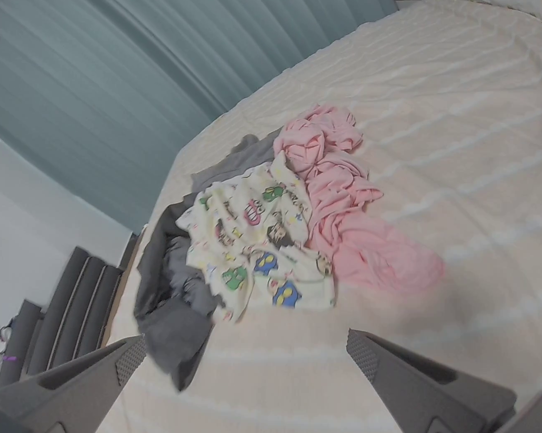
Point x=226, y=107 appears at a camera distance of 50.9in.
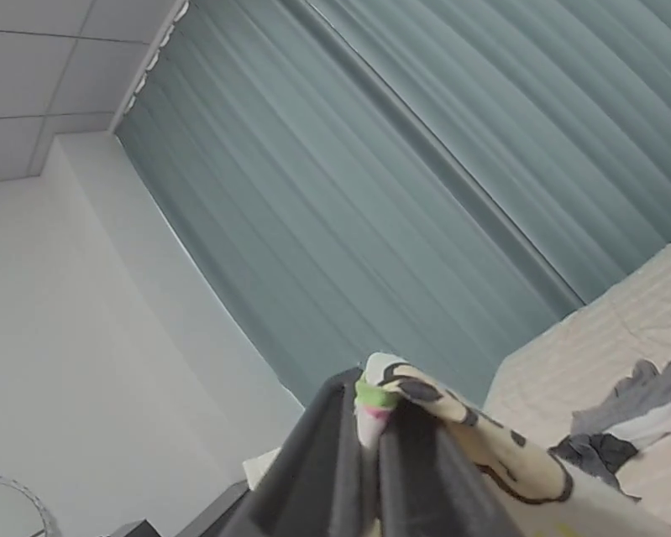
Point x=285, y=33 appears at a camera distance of 75.6in.
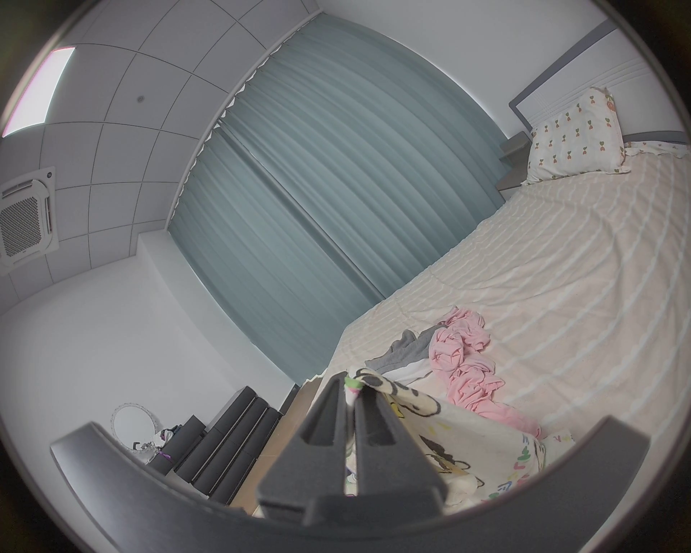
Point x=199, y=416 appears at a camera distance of 54.0in.
